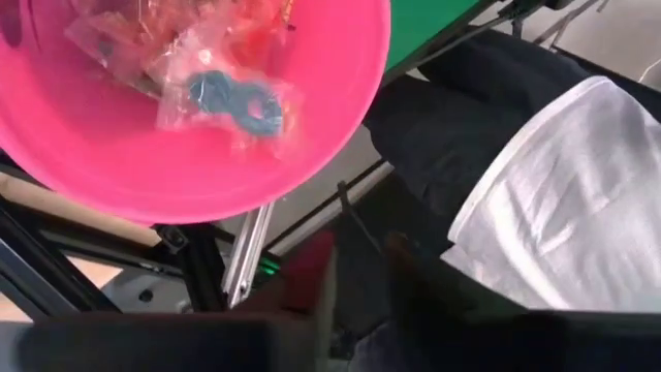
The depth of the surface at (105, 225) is 28.9 cm.
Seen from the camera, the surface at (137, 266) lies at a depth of 31.9 cm.
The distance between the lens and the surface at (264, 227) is 32.8 cm.
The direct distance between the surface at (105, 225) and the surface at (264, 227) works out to 13.7 cm.
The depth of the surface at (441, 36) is 33.2 cm.
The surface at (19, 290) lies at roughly 15.9 cm from the camera.
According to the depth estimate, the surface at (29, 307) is 16.3 cm from the camera.
